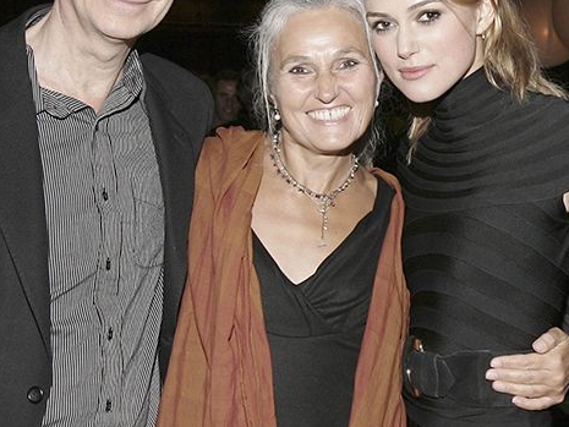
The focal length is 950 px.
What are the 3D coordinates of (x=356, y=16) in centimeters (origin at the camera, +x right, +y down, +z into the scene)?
(15, -41, 199)

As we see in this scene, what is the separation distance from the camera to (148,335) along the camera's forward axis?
185 centimetres

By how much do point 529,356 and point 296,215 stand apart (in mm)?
602

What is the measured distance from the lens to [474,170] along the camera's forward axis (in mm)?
1845

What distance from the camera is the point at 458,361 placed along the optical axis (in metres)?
1.79

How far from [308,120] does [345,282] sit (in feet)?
1.11

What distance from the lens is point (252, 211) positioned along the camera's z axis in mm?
2016

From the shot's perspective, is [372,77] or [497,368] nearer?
[497,368]

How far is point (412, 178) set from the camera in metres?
2.02

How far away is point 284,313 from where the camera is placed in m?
1.91

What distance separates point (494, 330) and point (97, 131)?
83 centimetres

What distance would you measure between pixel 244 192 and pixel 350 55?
358 mm

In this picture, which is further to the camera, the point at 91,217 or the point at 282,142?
the point at 282,142

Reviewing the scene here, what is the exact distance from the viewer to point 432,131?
6.54 ft

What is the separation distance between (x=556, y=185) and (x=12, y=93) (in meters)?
0.99

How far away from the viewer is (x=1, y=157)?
1.65 m

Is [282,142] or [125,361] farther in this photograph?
[282,142]

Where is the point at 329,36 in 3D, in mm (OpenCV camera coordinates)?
(94, -365, 1946)

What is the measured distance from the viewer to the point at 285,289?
6.30 ft

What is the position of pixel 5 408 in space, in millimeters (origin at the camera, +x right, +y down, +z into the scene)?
(-453, 317, 1614)

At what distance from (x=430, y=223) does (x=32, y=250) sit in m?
0.76
